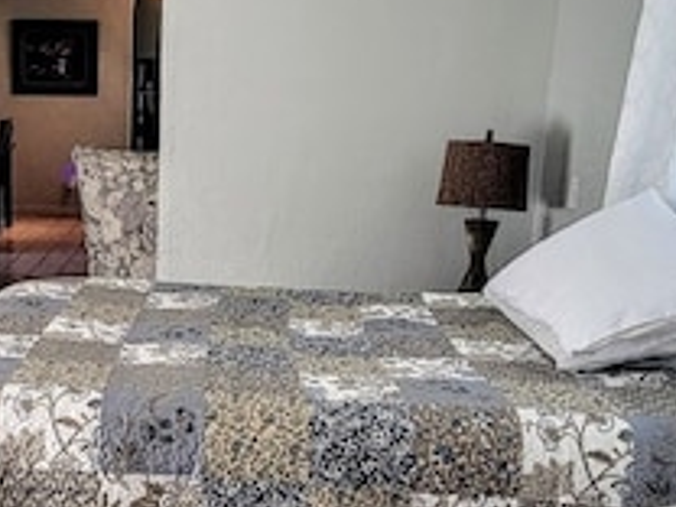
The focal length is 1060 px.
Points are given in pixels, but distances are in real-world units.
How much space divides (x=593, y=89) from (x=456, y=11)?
2.39 feet

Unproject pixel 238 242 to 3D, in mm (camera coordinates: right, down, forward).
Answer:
(-422, -48, 4510)

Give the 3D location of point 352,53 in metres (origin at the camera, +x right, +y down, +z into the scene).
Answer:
(0.03, -0.80, 4.46)

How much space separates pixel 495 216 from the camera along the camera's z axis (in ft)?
15.1

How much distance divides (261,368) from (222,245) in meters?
2.21

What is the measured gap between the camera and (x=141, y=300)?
2919 mm

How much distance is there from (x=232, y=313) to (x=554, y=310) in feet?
2.56

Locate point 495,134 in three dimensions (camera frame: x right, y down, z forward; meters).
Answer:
(0.60, -0.47, 4.62)

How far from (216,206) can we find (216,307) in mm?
1624

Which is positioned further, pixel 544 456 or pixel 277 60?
pixel 277 60

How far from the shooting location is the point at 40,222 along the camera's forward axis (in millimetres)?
8838

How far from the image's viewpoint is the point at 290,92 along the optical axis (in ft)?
14.6

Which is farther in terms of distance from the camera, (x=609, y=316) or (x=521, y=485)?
(x=609, y=316)

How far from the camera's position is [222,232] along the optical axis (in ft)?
14.7

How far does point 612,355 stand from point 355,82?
2.27m

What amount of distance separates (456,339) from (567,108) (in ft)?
5.80

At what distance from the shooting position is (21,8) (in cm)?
925

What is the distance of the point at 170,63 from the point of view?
4351mm

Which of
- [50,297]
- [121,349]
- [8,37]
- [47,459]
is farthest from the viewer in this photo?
[8,37]

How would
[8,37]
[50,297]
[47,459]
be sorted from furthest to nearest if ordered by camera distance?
[8,37] → [50,297] → [47,459]

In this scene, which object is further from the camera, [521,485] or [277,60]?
[277,60]

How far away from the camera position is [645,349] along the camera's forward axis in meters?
2.48

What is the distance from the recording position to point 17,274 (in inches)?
256
